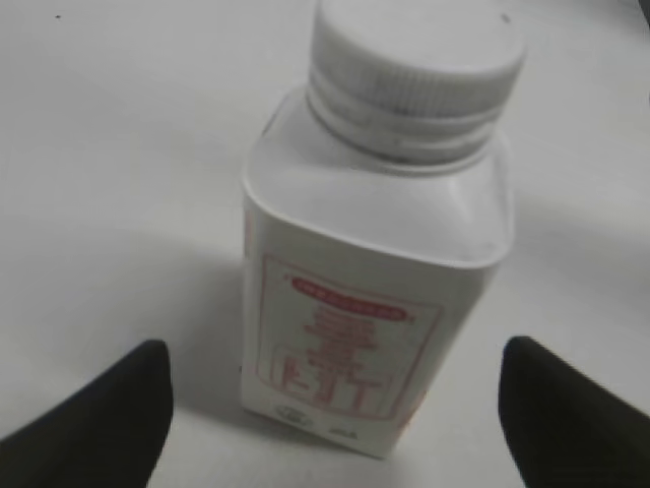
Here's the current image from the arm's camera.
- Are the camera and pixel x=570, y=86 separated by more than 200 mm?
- yes
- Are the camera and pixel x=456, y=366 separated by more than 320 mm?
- no
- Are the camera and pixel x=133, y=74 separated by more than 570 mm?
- no
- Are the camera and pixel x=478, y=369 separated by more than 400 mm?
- no
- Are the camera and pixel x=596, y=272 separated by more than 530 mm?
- no
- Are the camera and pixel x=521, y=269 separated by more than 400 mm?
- no
